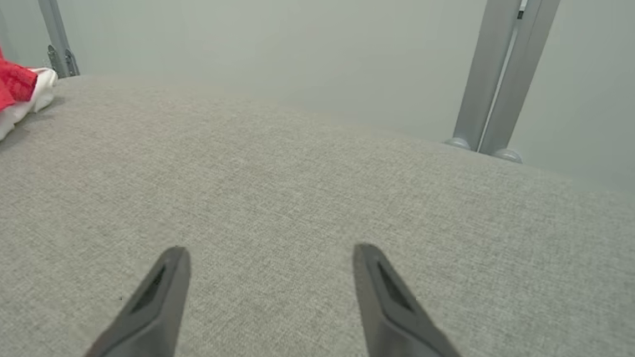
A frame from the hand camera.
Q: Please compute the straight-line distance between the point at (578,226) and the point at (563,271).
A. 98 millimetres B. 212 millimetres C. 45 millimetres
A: C
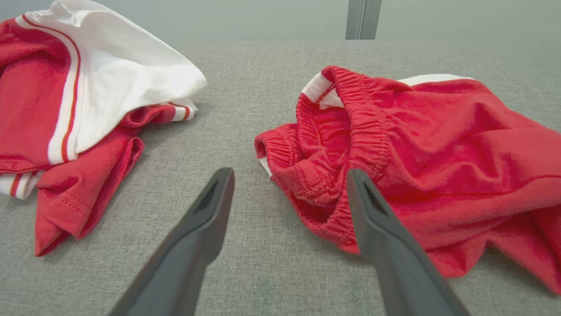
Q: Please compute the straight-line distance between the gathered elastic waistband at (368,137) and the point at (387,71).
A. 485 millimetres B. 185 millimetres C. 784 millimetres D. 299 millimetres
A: B
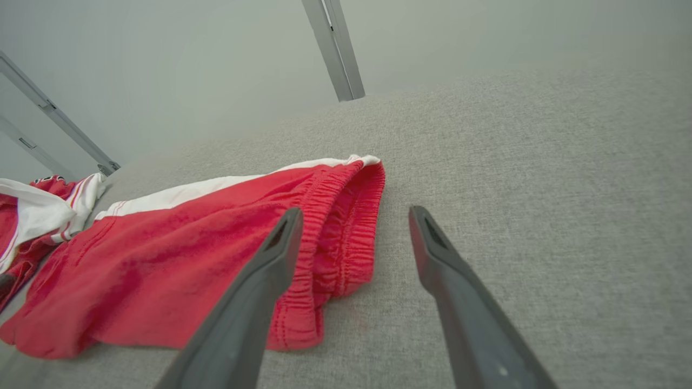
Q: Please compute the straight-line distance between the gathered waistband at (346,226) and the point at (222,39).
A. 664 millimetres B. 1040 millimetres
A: A
